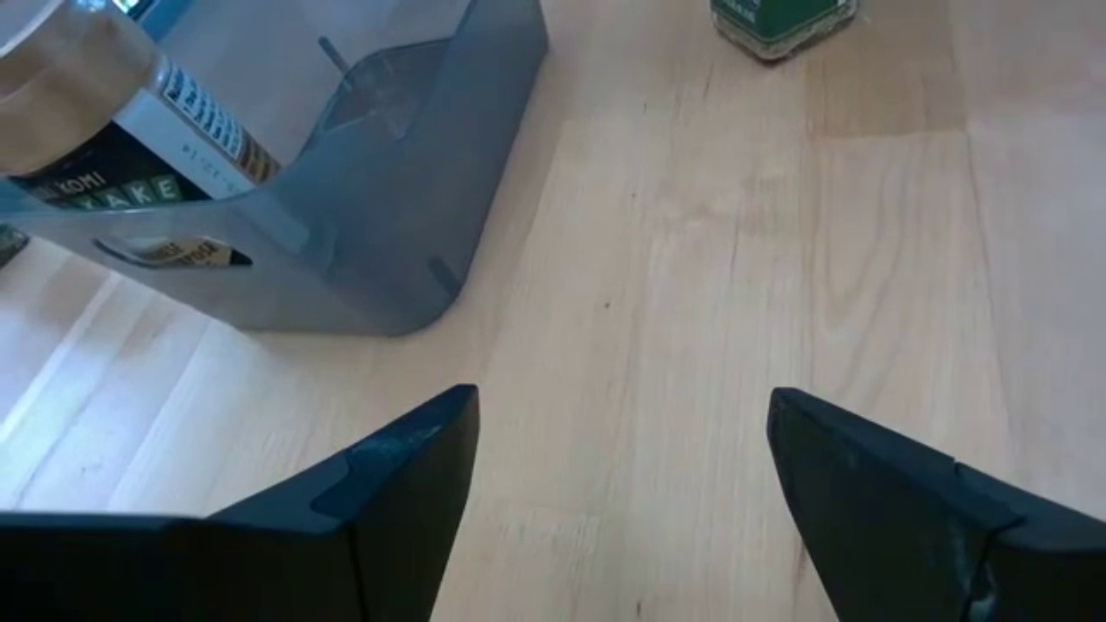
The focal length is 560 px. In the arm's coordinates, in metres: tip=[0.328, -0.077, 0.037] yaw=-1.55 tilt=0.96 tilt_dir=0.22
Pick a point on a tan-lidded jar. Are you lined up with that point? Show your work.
Tan-lidded jar: pixel (125, 139)
Where the gripper would land if lowered straight down: (648, 488)
Error right in the picture ≈ -0.126 m
Error up in the picture ≈ 0.083 m
Picture right, in the arm's axes = (cos(yaw), sin(yaw)) = (cos(-1.55), sin(-1.55)) = (0.021, -1.000)
Picture up, in the arm's axes = (-sin(yaw), cos(yaw)) = (1.000, 0.021)
Move = error right · picture right + error up · picture up = -0.126 · (0.021, -1.000) + 0.083 · (1.000, 0.021) = (0.080, 0.128) m
New position = tip + move = (0.328, -0.077) + (0.080, 0.128) = (0.408, 0.051) m
Length of the move = √(0.080² + 0.128²) = 0.151 m
Lined up (within 0.02 m)? 0.151 ≥ 0.02, so no
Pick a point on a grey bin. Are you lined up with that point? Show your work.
Grey bin: pixel (355, 232)
Where the gripper would land if lowered straight down: (648, 488)
Error right in the picture ≈ -0.071 m
Error up in the picture ≈ 0.064 m
Picture right, in the arm's axes = (cos(yaw), sin(yaw)) = (cos(-1.55), sin(-1.55)) = (0.021, -1.000)
Picture up, in the arm's axes = (-sin(yaw), cos(yaw)) = (1.000, 0.021)
Move = error right · picture right + error up · picture up = -0.071 · (0.021, -1.000) + 0.064 · (1.000, 0.021) = (0.063, 0.072) m
New position = tip + move = (0.328, -0.077) + (0.063, 0.072) = (0.391, -0.005) m
Length of the move = √(0.063² + 0.072²) = 0.096 m
Lined up (within 0.02 m)? 0.096 ≥ 0.02, so no
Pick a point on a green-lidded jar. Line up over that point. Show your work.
Green-lidded jar: pixel (778, 28)
Where the gripper would land if lowered straight down: (648, 488)
Error right in the picture ≈ 0.066 m
Error up in the picture ≈ 0.162 m
Picture right, in the arm's axes = (cos(yaw), sin(yaw)) = (cos(-1.55), sin(-1.55)) = (0.021, -1.000)
Picture up, in the arm's axes = (-sin(yaw), cos(yaw)) = (1.000, 0.021)
Move = error right · picture right + error up · picture up = 0.066 · (0.021, -1.000) + 0.162 · (1.000, 0.021) = (0.163, -0.063) m
New position = tip + move = (0.328, -0.077) + (0.163, -0.063) = (0.491, -0.140) m
Length of the move = √(0.163² + (-0.063)²) = 0.175 m
Lined up already (within 0.02 m)? 0.175 ≥ 0.02, so no
